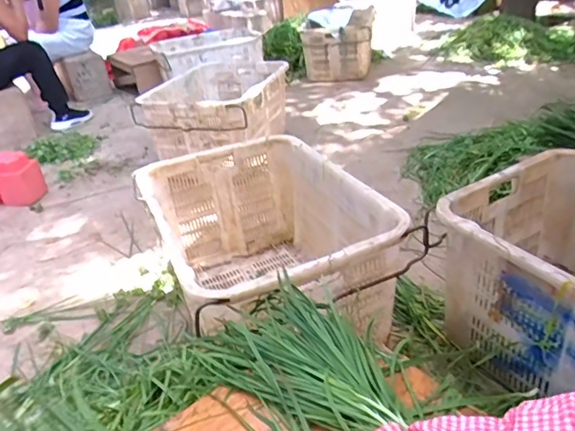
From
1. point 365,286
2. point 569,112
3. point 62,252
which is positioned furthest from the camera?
point 62,252

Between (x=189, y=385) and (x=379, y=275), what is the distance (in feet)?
1.368

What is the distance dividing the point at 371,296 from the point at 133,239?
0.917 meters

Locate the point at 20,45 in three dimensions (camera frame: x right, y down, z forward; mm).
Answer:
(-1217, -774, 2184)

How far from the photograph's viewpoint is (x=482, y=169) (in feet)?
4.923

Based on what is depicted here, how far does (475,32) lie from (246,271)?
2.060 meters

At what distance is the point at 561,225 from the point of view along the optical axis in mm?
1117

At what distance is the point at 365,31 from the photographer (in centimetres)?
247.6

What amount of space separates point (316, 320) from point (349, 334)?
5.9cm

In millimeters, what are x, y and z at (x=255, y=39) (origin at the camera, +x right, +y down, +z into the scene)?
(-160, -892, 2429)

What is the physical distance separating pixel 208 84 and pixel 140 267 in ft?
3.308

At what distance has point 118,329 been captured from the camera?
120.7 cm

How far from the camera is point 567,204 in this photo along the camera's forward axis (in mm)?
1102

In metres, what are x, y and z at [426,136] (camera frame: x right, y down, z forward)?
(0.574, -0.326, 1.977)

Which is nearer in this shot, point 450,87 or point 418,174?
point 418,174

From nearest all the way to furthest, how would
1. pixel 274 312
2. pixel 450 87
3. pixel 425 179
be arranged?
pixel 274 312
pixel 425 179
pixel 450 87

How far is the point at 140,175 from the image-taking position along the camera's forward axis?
3.998 ft

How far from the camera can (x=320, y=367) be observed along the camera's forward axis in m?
0.669

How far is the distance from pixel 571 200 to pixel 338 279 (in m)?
0.614

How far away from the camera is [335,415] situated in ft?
1.955

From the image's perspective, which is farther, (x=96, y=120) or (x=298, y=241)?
(x=96, y=120)

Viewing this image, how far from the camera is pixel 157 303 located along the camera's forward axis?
1.269 metres

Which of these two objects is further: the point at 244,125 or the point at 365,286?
the point at 244,125
